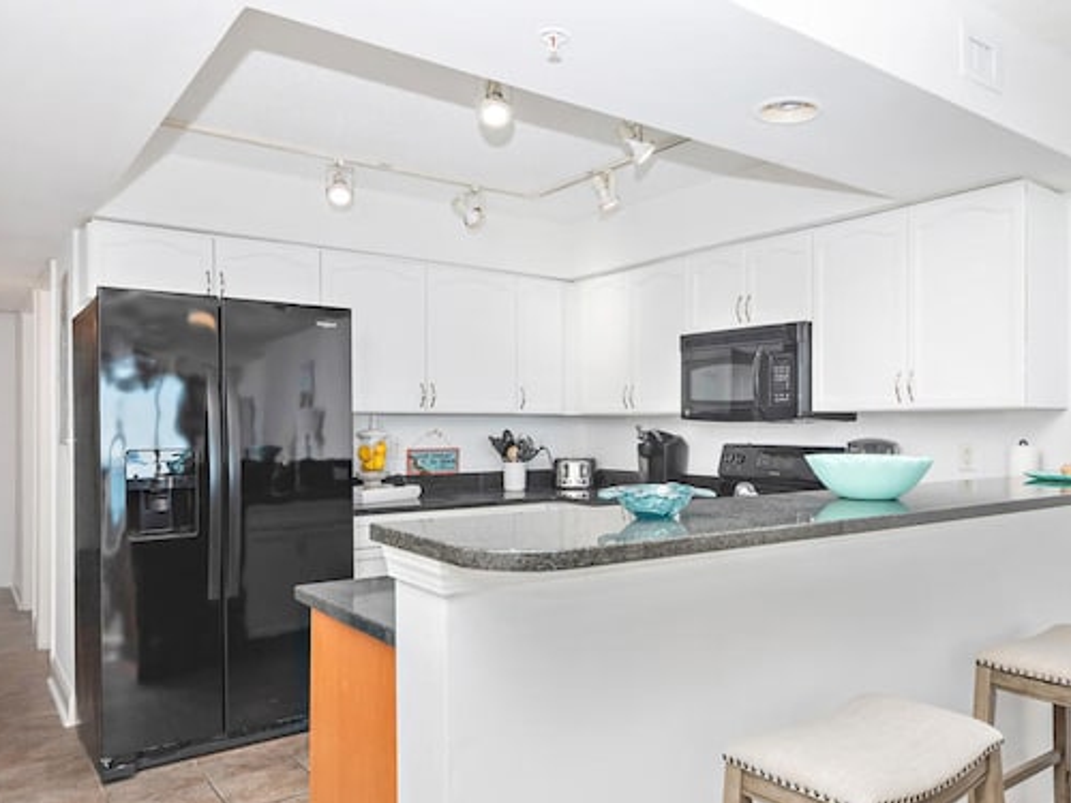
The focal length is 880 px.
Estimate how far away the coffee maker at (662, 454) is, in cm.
463.7
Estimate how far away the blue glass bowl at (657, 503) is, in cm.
162.8
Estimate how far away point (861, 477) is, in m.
2.04
